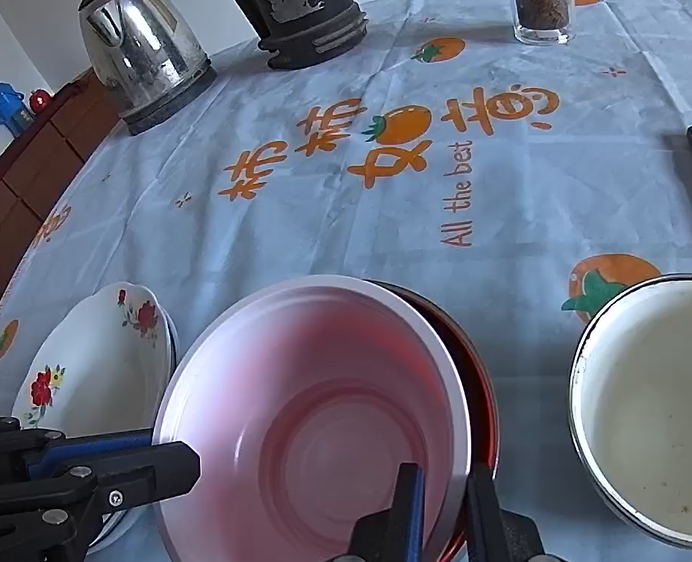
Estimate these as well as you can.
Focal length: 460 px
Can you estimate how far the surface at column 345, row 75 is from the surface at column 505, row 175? 260 millimeters
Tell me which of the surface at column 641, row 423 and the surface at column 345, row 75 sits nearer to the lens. The surface at column 641, row 423
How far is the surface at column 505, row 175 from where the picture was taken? 278 millimeters
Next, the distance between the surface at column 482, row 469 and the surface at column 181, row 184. 417 millimeters
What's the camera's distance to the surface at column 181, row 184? 439 millimeters
